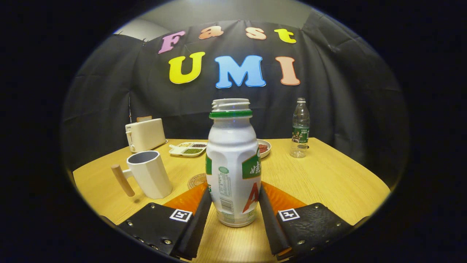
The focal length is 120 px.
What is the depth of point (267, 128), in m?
0.85
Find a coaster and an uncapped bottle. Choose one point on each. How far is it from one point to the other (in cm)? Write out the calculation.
Coaster: pixel (197, 180), depth ≈ 27.8 cm
Uncapped bottle: pixel (233, 161), depth ≈ 9.4 cm
Offset across the image ≈ 14.8 cm
Depth offset = 27.8 - 9.4 = 18.4 cm
Straight-line distance = √(offset across the image² + depth offset²) = √(14.8² + 18.4²) = 23.6 cm
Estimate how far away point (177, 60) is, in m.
0.75
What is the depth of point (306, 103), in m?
0.78
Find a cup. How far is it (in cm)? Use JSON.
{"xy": [148, 175], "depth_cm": 16.8}
